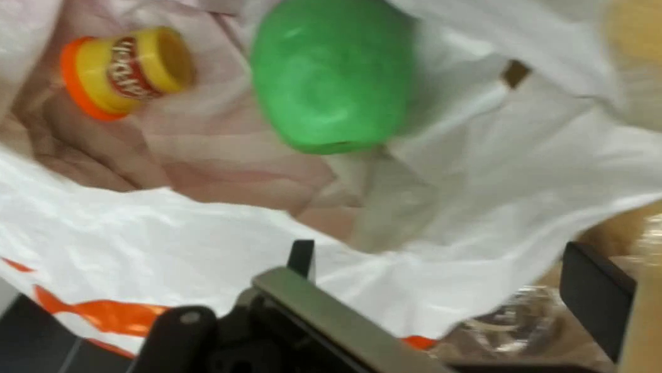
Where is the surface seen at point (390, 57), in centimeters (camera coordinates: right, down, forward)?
(2.6, -5.6, 19.9)

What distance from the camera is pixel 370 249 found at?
0.222 metres

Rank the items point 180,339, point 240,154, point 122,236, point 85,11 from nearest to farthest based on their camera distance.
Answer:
point 180,339 → point 122,236 → point 85,11 → point 240,154

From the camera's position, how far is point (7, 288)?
35.1cm

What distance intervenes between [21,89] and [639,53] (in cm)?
36.2

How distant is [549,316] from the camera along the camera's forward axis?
280 mm

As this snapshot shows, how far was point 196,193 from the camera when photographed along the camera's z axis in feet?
1.143

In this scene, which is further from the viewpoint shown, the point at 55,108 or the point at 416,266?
the point at 55,108

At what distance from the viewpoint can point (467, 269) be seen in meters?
0.196

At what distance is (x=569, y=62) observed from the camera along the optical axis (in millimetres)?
144

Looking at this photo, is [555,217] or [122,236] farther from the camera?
[122,236]

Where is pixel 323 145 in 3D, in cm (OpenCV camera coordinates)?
(-0.3, -1.9, 22.2)

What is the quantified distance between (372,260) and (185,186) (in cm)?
19.3

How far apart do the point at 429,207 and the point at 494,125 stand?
0.053m

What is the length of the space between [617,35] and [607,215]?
4.41 inches

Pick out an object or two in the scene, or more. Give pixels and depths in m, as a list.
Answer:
- ball [332, 70]: 0.194 m
- tub [128, 74]: 0.262 m

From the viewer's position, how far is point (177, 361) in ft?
0.293

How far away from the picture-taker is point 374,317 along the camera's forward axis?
223 mm
